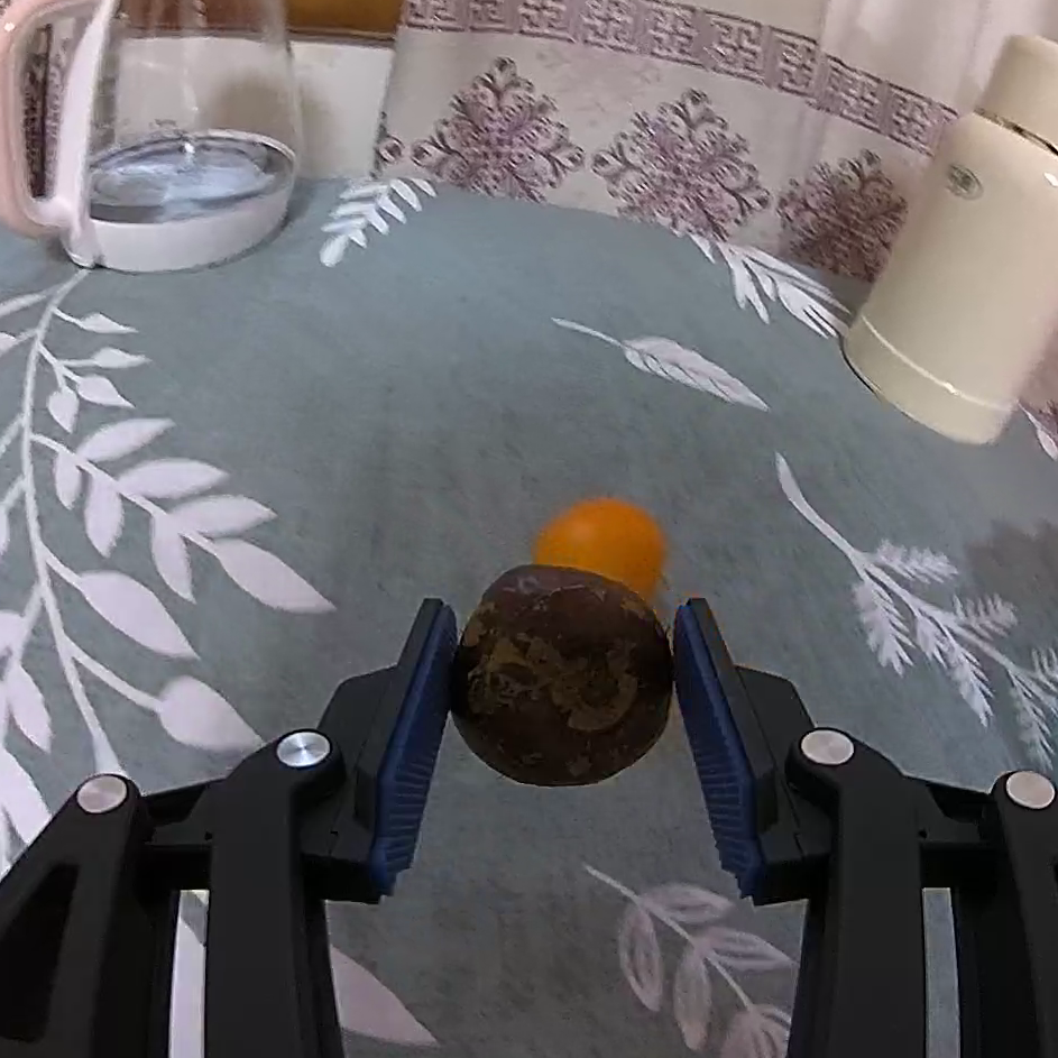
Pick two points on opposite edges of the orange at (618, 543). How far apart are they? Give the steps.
Actual size ≈ 3.6 cm
Opposite edges: (549, 521), (664, 559)
Apparent size = √((664 - 549)² + (559 - 521)²) = 121 px
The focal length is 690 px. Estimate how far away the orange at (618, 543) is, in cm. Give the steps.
Distance = focal length · actual size / apparent size = 690 · 3.6 / 121 = 20.5 cm
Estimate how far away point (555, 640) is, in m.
0.108
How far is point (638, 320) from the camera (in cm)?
37.3
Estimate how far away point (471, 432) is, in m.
0.263
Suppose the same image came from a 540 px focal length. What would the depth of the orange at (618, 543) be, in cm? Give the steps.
Distance = focal length · actual size / apparent size = 540 · 3.6 / 121 = 16.1 cm
